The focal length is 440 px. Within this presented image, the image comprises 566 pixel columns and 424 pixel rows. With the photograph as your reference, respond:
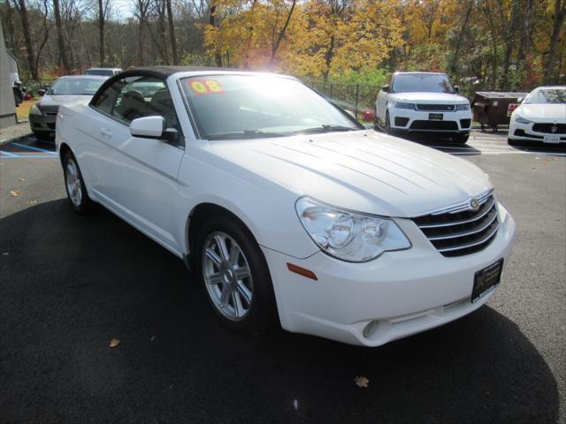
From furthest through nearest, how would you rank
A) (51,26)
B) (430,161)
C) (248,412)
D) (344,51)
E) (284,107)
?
(51,26) > (344,51) > (284,107) > (430,161) > (248,412)

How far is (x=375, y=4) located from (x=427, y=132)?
572 inches

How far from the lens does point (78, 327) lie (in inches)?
112

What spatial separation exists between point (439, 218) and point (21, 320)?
2.67 meters

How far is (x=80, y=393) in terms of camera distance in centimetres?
225

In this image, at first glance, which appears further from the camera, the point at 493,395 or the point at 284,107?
the point at 284,107

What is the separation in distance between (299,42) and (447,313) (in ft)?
51.1

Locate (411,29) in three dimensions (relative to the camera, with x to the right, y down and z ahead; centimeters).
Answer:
(1094, -1552, 3775)

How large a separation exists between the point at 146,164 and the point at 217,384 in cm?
172

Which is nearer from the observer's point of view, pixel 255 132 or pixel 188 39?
pixel 255 132

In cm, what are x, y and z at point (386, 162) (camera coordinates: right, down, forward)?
(63, -31, 273)

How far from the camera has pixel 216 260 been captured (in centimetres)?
279

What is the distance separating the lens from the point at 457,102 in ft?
33.7

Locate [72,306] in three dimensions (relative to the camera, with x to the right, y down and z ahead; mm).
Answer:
(-1465, 654, 3086)

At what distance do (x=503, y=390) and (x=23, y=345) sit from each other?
271 centimetres

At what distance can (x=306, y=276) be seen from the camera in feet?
6.99

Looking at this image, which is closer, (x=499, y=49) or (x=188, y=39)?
(x=499, y=49)

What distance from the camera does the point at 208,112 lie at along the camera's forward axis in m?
3.13

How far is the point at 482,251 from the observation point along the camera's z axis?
2447 millimetres

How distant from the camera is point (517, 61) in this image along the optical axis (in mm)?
21766

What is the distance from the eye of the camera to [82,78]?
37.7 ft

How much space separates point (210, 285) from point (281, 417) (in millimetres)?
1036

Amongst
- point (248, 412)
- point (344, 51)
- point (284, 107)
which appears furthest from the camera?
point (344, 51)
